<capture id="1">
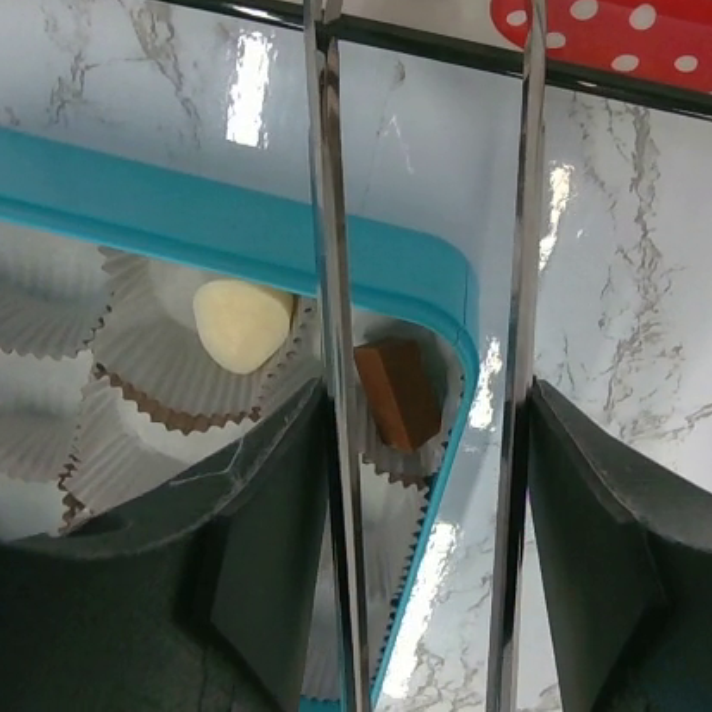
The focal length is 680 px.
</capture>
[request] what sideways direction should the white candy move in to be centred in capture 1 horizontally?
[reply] Right
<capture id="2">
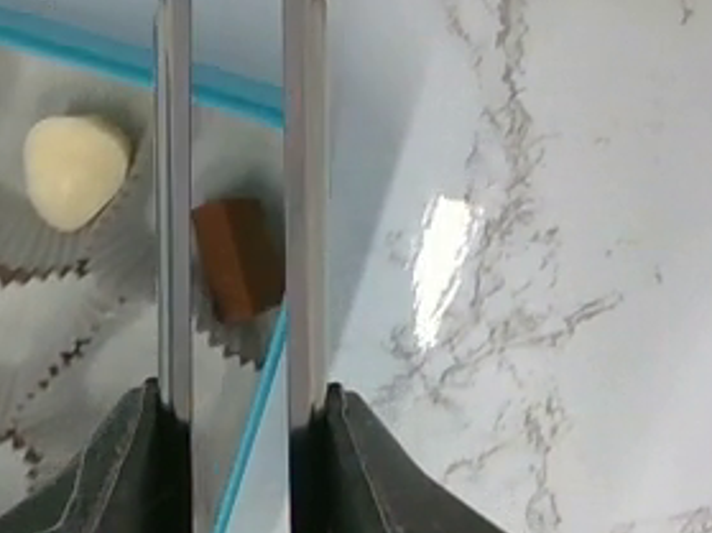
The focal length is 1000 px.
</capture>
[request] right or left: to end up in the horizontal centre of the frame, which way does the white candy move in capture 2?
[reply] Right
